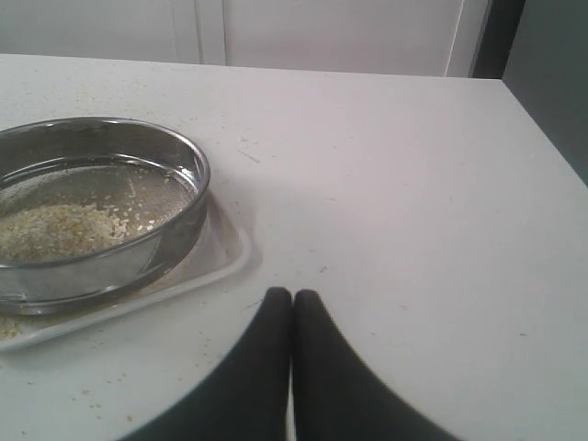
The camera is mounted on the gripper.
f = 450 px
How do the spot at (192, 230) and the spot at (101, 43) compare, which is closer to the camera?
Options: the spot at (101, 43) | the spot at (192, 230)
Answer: the spot at (192, 230)
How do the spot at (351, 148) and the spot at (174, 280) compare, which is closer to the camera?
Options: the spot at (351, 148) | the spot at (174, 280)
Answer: the spot at (174, 280)
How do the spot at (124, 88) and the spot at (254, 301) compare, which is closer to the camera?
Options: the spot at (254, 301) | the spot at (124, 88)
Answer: the spot at (254, 301)
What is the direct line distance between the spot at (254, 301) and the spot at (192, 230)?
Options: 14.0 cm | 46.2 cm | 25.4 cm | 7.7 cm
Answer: 7.7 cm
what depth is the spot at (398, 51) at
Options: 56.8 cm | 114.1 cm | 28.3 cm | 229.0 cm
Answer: 114.1 cm
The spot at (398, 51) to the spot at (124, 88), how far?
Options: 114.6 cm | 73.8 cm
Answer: 73.8 cm
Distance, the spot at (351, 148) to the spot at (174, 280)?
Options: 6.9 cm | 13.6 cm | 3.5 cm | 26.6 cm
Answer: 26.6 cm
